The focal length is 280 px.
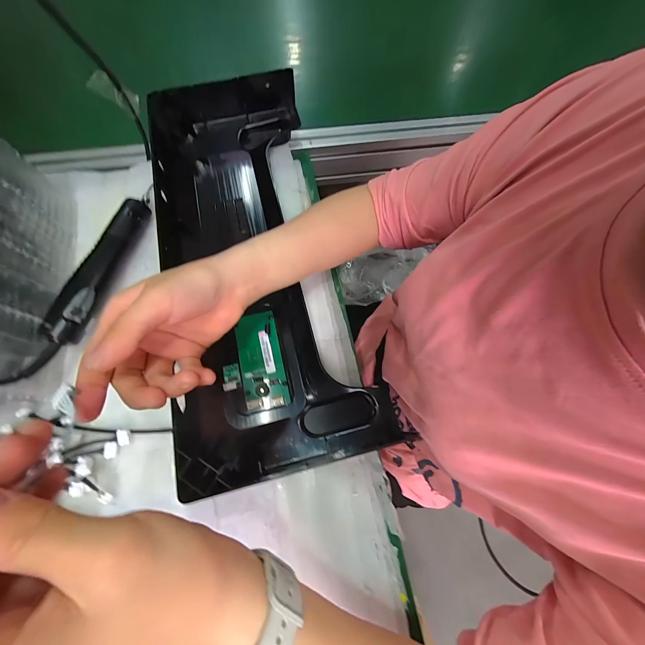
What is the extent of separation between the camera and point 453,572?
2.754 ft

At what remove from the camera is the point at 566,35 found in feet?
3.392

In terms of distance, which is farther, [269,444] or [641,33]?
[641,33]

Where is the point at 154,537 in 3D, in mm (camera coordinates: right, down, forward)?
(-68, 88, 115)

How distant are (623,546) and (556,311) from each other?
0.394 ft

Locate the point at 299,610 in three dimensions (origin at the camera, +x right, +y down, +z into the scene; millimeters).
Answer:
(-12, 148, 145)

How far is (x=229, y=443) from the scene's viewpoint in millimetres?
281

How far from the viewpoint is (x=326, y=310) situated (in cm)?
35.1

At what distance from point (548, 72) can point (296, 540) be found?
1729mm

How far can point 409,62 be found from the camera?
1.076m

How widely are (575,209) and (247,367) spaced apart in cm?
29.7

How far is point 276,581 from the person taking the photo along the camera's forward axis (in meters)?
0.146

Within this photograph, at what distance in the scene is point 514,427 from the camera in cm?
18.6

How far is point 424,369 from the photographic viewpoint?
26.8 centimetres

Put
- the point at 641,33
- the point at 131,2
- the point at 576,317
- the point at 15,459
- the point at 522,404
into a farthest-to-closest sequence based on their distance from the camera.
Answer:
the point at 641,33, the point at 131,2, the point at 522,404, the point at 576,317, the point at 15,459

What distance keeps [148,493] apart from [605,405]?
37.0 centimetres

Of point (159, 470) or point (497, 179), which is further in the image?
point (159, 470)

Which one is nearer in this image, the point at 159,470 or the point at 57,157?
the point at 159,470

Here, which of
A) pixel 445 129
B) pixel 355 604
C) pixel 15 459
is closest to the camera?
pixel 15 459

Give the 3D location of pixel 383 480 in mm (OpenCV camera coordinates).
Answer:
(63, 163, 290)

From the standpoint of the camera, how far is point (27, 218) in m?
0.331

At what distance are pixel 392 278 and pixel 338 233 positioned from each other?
551mm

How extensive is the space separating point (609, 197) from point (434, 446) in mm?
211
